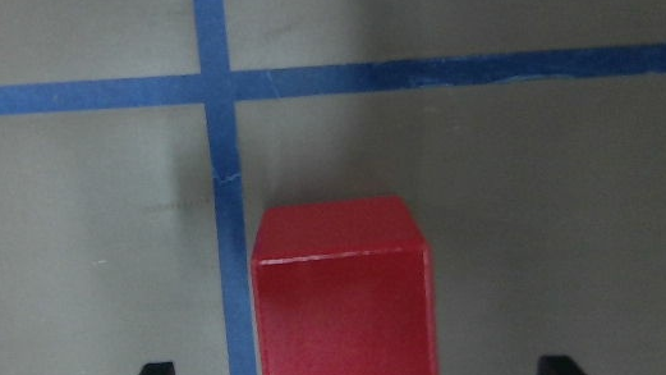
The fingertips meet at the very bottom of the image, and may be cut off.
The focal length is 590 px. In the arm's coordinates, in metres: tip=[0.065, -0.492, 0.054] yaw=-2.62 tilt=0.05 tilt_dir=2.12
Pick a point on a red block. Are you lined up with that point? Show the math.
Red block: pixel (341, 269)
Going straight down, the gripper lands at: (351, 368)
Offset right in the picture ≈ -0.002 m
Offset up in the picture ≈ 0.029 m
Picture right, in the arm's axes = (cos(yaw), sin(yaw)) = (cos(-2.62), sin(-2.62)) = (-0.867, -0.498)
Picture up, in the arm's axes = (-sin(yaw), cos(yaw)) = (0.498, -0.867)
Move = offset right · picture right + offset up · picture up = -0.002 · (-0.867, -0.498) + 0.029 · (0.498, -0.867) = (0.016, -0.024) m
Goal = tip + move = (0.065, -0.492) + (0.016, -0.024) = (0.081, -0.516) m
Distance to move = √(0.016² + (-0.024)²) = 0.029 m
Lined up (within 0.02 m)? 0.029 ≥ 0.02, so no
